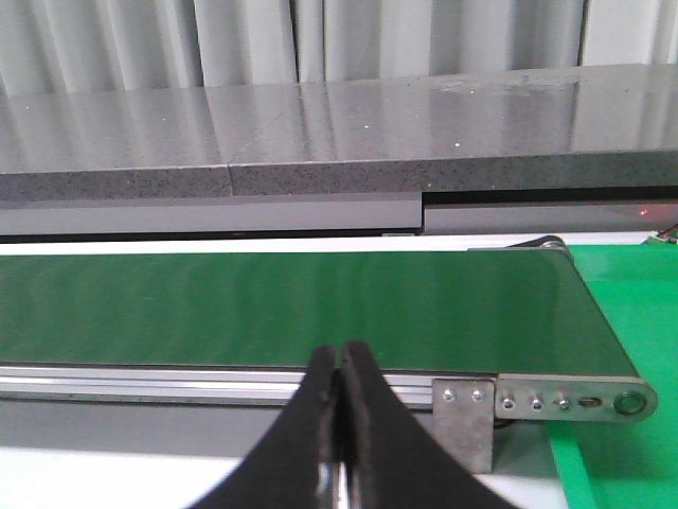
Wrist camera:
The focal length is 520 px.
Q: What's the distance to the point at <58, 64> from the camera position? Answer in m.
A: Estimated at 1.261 metres.
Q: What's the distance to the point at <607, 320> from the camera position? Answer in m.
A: Estimated at 0.326 metres.
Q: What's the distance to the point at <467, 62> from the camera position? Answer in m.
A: Estimated at 1.154 metres.
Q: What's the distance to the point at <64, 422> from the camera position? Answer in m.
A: Estimated at 0.380 metres.
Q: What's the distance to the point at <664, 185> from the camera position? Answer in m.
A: Estimated at 0.549 metres.
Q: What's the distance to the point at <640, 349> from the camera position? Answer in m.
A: Estimated at 0.402 metres.
